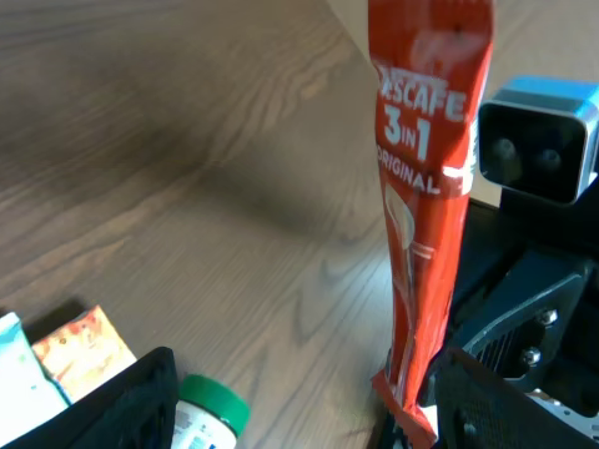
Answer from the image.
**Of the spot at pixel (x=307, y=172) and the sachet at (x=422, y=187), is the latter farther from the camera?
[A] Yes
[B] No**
B

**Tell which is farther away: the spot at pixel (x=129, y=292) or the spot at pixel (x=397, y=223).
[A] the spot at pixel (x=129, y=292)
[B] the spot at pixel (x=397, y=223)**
A

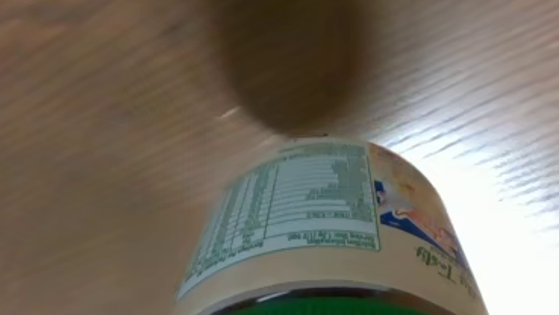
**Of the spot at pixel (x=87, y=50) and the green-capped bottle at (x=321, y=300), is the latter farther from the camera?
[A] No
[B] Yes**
A

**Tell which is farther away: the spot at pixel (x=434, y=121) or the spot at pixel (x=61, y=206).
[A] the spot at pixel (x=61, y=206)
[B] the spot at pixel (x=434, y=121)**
A

